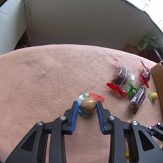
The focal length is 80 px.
(1) Need depth of the pink cloth at (x=38, y=81) from the camera. In millimetres, please.
Solution: 130 mm
(2) Would you say the brown egg-shaped snack at (x=89, y=106) is behind point (x=124, y=96), depth-wise, from the camera's view?
Solution: No
(3) I need the actual distance from the pink cloth at (x=38, y=81) to the brown egg-shaped snack at (x=89, y=106), not the on-screen one. In millimetres, please.
Solution: 101 mm
(4) which is deeper point (x=28, y=103) or point (x=115, y=67)
Solution: Point (x=115, y=67)
